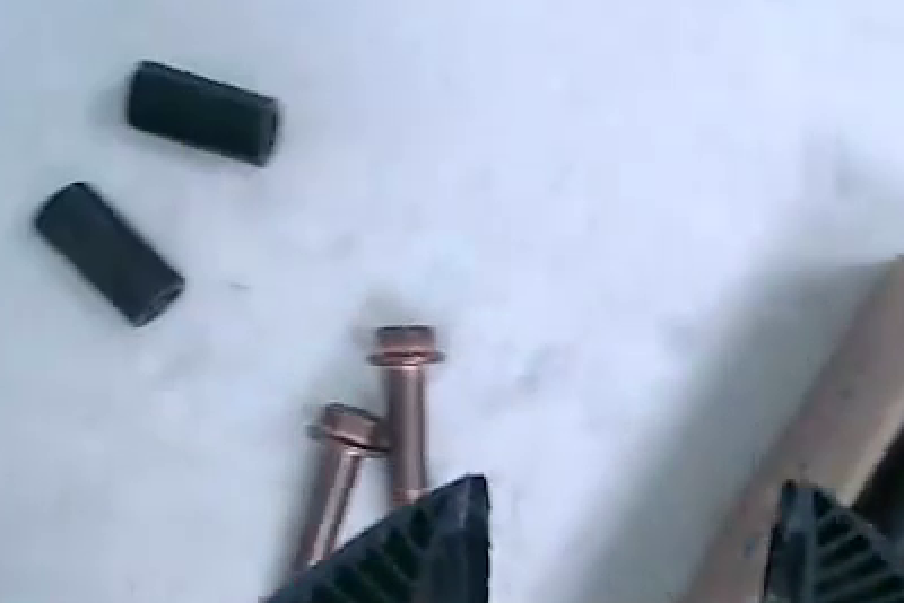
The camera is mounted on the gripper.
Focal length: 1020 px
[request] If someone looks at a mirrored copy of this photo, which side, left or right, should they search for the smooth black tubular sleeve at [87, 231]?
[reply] right
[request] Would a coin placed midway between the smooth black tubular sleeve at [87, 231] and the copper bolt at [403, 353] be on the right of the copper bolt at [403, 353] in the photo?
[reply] no
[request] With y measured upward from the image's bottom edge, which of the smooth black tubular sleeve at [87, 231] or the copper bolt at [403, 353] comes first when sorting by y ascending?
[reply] the copper bolt
